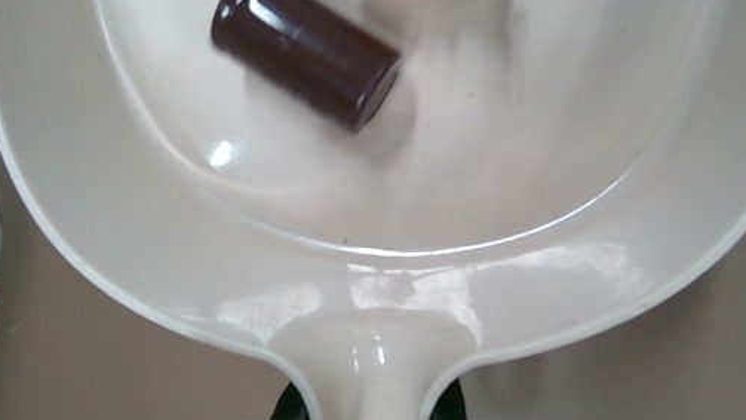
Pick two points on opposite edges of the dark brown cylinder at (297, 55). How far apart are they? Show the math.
Physical size: about 3.0 cm
Edges: (281, 83), (327, 8)
Size in pixels = sqrt((327 - 281)^2 + (83 - 8)^2) = 88 px
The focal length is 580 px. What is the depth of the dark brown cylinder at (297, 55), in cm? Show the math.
Distance from the camera = focal length * physical size / size in pixels = 580 * 3.0 / 88 = 19.8 cm
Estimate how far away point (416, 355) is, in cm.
15.5
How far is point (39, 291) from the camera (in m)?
0.362
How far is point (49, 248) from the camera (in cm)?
36.2
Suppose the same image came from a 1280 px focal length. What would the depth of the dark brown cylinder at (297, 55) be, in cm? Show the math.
Distance from the camera = focal length * physical size / size in pixels = 1280 * 3.0 / 88 = 43.6 cm
